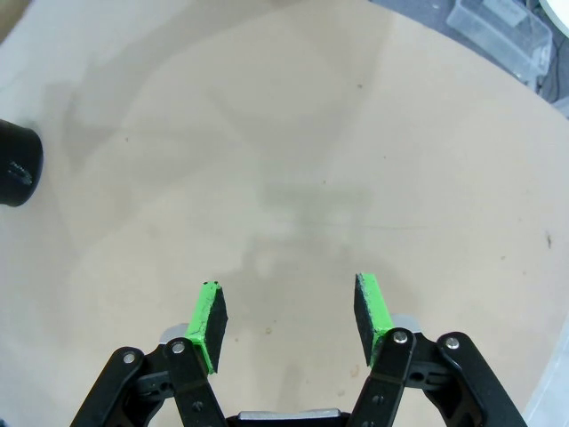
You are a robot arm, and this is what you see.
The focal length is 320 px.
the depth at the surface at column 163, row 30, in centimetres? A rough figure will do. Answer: Somewhere near 24 centimetres.
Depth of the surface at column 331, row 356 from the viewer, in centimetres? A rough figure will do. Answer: It's about 24 centimetres away.
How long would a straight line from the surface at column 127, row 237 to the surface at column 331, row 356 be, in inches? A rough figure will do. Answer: Approximately 8 inches.
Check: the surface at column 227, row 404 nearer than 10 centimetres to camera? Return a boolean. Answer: false
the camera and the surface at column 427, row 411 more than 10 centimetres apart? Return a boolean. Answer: true
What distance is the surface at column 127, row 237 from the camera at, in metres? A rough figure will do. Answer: About 0.24 metres.
